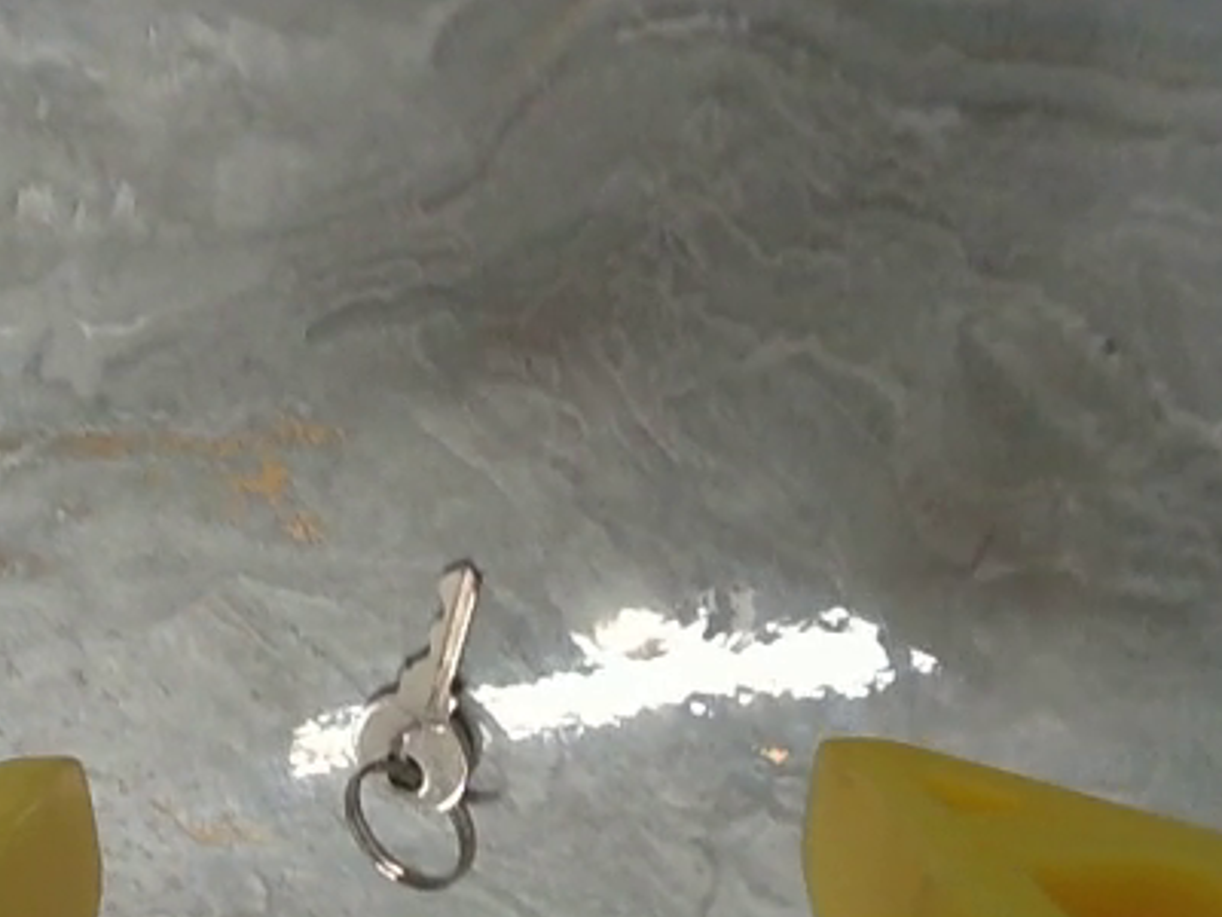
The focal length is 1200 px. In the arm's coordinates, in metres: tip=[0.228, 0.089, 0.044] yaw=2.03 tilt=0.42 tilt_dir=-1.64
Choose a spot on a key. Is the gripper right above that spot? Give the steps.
Key: pixel (429, 695)
Going straight down, the gripper lands at: (565, 621)
Gap right in the picture ≈ -0.016 m
Gap up in the picture ≈ -0.011 m
Picture right, in the arm's axes = (cos(yaw), sin(yaw)) = (cos(2.03), sin(2.03)) = (-0.443, 0.896)
Picture up, in the arm's axes = (-sin(yaw), cos(yaw)) = (-0.896, -0.443)
Move = gap right × picture right + gap up × picture up = -0.016 × (-0.443, 0.896) + (-0.011) × (-0.896, -0.443) = (0.017, -0.009) m
Goal = tip + move = (0.228, 0.089) + (0.017, -0.009) = (0.245, 0.080) m
Length of the move = √(0.017² + (-0.009)²) = 0.019 m
Lined up (within 0.02 m)? 0.019 < 0.02, so yes
